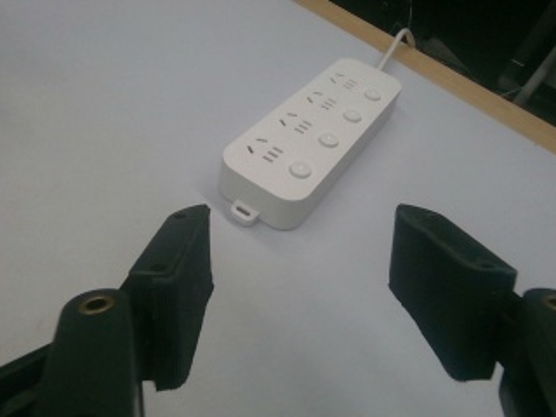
Seen from the camera, of the spot at pixel [516, 40] and the spot at pixel [426, 125] the further one is the spot at pixel [516, 40].
Along the camera's viewing axis, the spot at pixel [188, 273] is eight centimetres out.
Comparing how far the spot at pixel [344, 233] and the spot at pixel [30, 322] are from the camera, the nearer is the spot at pixel [30, 322].
Along the camera's viewing axis, the spot at pixel [0, 77] is thirty-one centimetres out.
